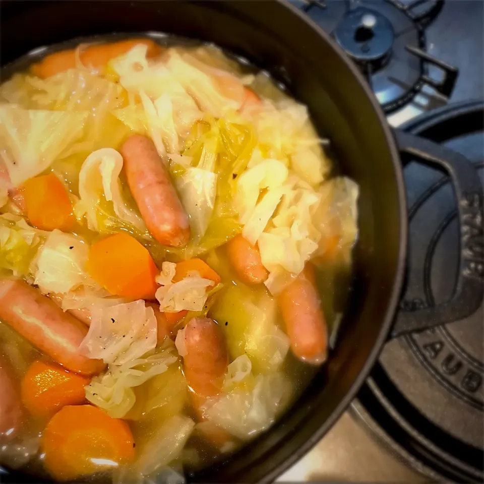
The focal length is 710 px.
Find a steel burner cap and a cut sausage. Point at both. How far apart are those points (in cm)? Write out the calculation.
Steel burner cap: at (365, 36), depth ≈ 51.8 cm
Cut sausage: at (154, 192), depth ≈ 43.6 cm
Offset in the image plane ≈ 18.6 cm
Depth offset = 51.8 - 43.6 = 8.2 cm
Straight-line distance = sqrt(offset in the image plane^2 + depth offset^2) = sqrt(18.6^2 + 8.2^2) = 20.3 cm
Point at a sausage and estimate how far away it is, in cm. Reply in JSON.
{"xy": [205, 370], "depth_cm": 42.6}
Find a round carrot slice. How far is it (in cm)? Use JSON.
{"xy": [85, 442], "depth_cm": 42.8}
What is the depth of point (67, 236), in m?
0.46
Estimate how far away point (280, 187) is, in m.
0.47
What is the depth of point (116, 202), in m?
0.46
